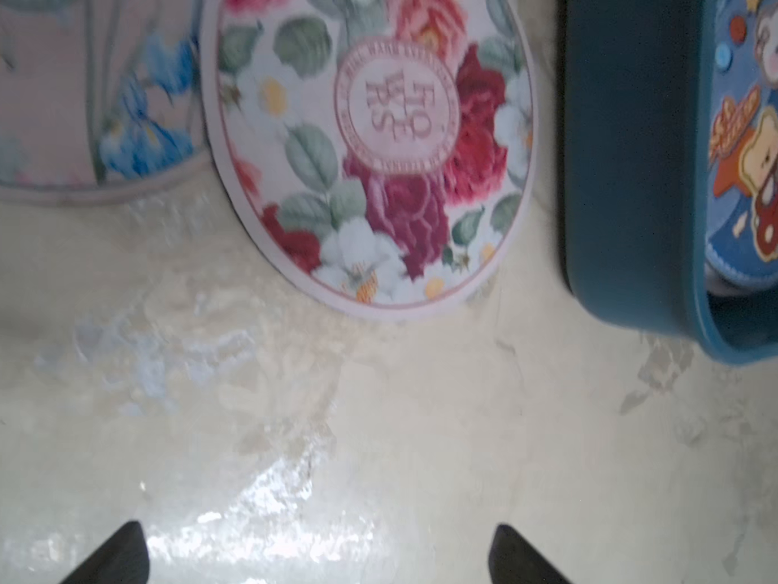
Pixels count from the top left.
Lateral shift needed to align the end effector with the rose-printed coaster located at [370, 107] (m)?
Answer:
Estimate: 0.015 metres right.
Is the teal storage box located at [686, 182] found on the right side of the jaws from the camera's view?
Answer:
yes
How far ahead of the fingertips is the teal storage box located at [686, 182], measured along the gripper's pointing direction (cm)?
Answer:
Still 9.4 centimetres.
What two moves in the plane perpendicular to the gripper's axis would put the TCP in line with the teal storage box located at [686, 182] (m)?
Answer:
Move 0.138 metres right and 0.070 metres up.
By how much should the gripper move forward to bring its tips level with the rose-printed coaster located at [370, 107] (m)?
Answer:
0.127 metres or so.
